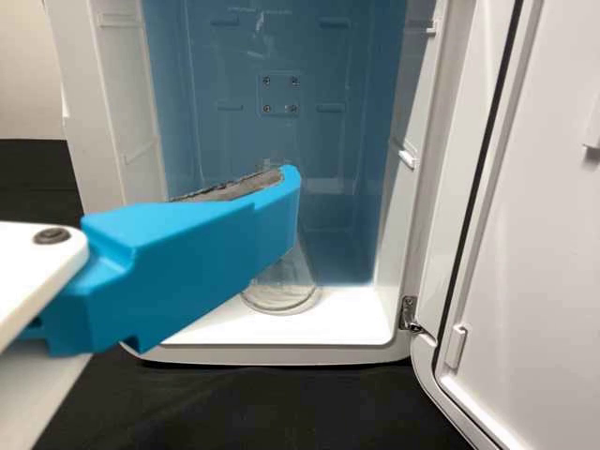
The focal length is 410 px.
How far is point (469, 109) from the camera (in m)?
0.251
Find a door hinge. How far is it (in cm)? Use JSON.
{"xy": [409, 323], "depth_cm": 32.9}
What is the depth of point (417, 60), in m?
0.285
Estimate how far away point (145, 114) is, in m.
0.324
